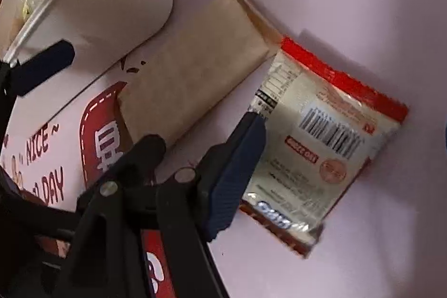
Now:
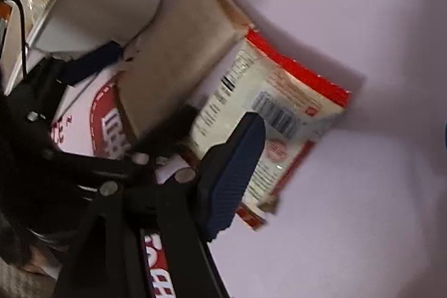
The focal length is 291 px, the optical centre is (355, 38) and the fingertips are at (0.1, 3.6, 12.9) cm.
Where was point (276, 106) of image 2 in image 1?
[331, 124]
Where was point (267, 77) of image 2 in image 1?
[316, 92]
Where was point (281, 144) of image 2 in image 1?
[340, 165]
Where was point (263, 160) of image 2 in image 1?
[314, 182]
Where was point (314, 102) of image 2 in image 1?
[370, 118]
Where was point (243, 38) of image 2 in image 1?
[278, 52]
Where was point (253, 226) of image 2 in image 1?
[300, 254]
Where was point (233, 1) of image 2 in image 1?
[262, 14]
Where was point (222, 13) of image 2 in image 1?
[251, 26]
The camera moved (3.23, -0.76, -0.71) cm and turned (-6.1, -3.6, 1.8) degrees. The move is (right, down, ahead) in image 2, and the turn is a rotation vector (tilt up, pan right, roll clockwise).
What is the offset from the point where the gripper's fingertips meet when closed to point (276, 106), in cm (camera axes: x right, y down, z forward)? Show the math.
In image 1: (331, 124)
Lens distortion: small
Without the rotation = (331, 124) rotated by (6.1, 3.6, -1.8) degrees = (352, 91)
Shift in x = 352 - 276 = 76 px
Pixels from centre = 352 - 355 = -3 px
Depth = (focal length * move right - pixels from centre * move ahead) / shift = (291 * 3.23 - (-3) * (-0.71)) / 76 = (939.93 - 2.13) / 76 = 937.8 / 76 = 12.3 cm
Right of the camera ≈ -3.5 cm
Down from the camera ≈ 3.0 cm
Offset = (right, down, depth) - fingertips = (-3.5, 3.0, 12.3) - (0.1, 3.6, 12.9) = (-3.6, -0.6, -0.6) cm
Would closing now pinch that exact spot? maybe
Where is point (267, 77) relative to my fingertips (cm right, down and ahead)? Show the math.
In image 1: (316, 92)
Lens distortion: small
Without the rotation = (316, 92) rotated by (6.1, 3.6, -1.8) degrees = (336, 61)
Shift in x = 336 - 267 = 69 px
Pixels from centre = 336 - 355 = -19 px
Depth = (focal length * move right - pixels from centre * move ahead) / shift = (291 * 3.23 - (-19) * (-0.71)) / 69 = (939.93 - 13.49) / 69 = 926.44 / 69 = 13.4 cm
Right of the camera ≈ -4.2 cm
Down from the camera ≈ 1.9 cm
Offset = (right, down, depth) - fingertips = (-4.2, 1.9, 13.4) - (0.1, 3.6, 12.9) = (-4.3, -1.7, 0.5) cm
Would closing now pinch that exact spot? maybe
